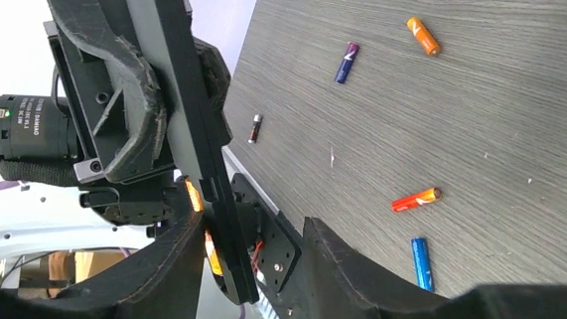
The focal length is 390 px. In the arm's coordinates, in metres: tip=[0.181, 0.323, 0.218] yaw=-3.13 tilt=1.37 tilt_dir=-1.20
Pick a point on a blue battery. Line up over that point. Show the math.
Blue battery: at (353, 48)
Going straight down, the gripper lands at: (527, 249)
Gap right in the image ≈ -0.124 m
Gap up in the image ≈ 0.213 m
Image right, in the arm's axes = (cos(yaw), sin(yaw)) = (cos(-3.13), sin(-3.13)) = (-1.000, -0.012)
Image up, in the arm's axes = (-sin(yaw), cos(yaw)) = (0.012, -1.000)
Move = gap right · image right + gap up · image up = -0.124 · (-1.000, -0.012) + 0.213 · (0.012, -1.000) = (0.127, -0.212) m
New position = tip + move = (0.181, 0.323) + (0.127, -0.212) = (0.308, 0.111) m
Length of the move = √(0.127² + (-0.212)²) = 0.247 m
Already lined up (within 0.02 m)? 0.247 ≥ 0.02, so no
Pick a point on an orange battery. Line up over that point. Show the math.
Orange battery: at (428, 41)
Going straight down, the gripper lands at: (527, 249)
Gap right in the image ≈ -0.038 m
Gap up in the image ≈ 0.170 m
Image right, in the arm's axes = (cos(yaw), sin(yaw)) = (cos(-3.13), sin(-3.13)) = (-1.000, -0.012)
Image up, in the arm's axes = (-sin(yaw), cos(yaw)) = (0.012, -1.000)
Move = gap right · image right + gap up · image up = -0.038 · (-1.000, -0.012) + 0.170 · (0.012, -1.000) = (0.040, -0.170) m
New position = tip + move = (0.181, 0.323) + (0.040, -0.170) = (0.221, 0.153) m
Length of the move = √(0.040² + (-0.170)²) = 0.175 m
Already lined up (within 0.02 m)? 0.175 ≥ 0.02, so no
